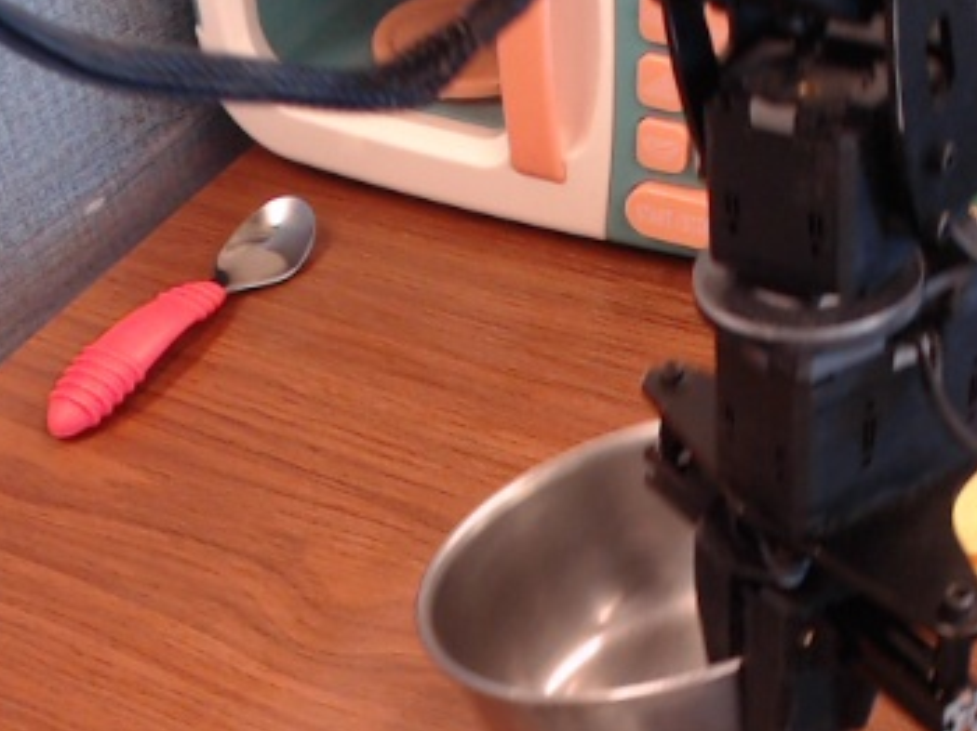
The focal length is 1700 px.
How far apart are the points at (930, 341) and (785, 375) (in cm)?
2.8
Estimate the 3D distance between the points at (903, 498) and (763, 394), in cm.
3.6
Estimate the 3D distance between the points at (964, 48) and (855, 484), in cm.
7.9
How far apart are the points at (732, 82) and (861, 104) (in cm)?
2.3
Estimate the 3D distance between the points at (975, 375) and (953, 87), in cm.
5.9
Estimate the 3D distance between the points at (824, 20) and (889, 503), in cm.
9.6
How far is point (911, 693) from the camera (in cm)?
30.8
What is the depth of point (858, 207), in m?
0.271
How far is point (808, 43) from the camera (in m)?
0.284
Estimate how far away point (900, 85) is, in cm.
25.2
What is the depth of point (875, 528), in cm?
31.0
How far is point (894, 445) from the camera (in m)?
0.309
